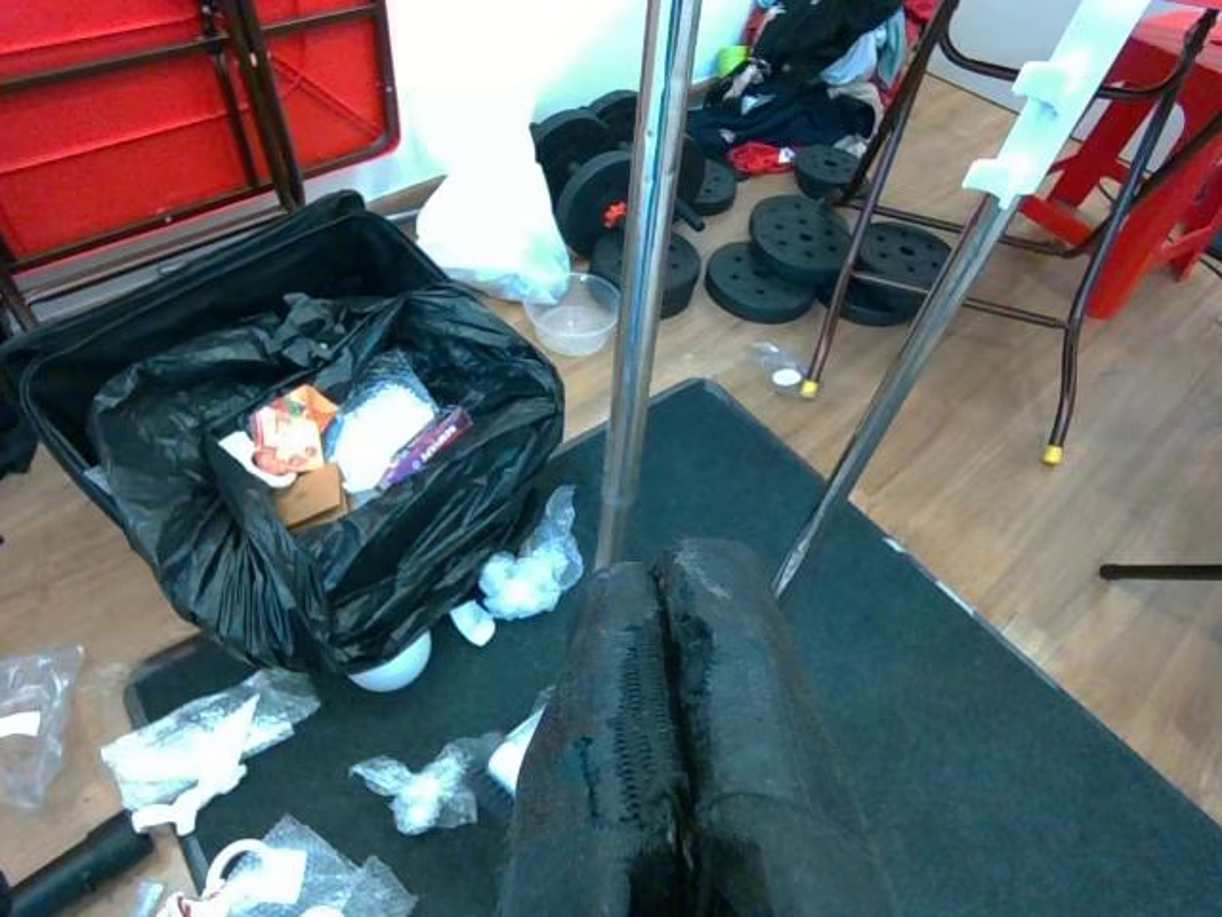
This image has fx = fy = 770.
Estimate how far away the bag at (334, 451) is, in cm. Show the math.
Actual span ≈ 50.2 cm
Edge pixels: (187, 265), (454, 602)
Apparent span = √((454 − 187)² + (602 − 265)²) = 430 px
Distance = focal length × actual span / apparent span = 770 × 50.2 / 430 = 89.9 cm
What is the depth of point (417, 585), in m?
0.875
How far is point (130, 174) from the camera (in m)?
1.039
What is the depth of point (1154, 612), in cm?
116.9
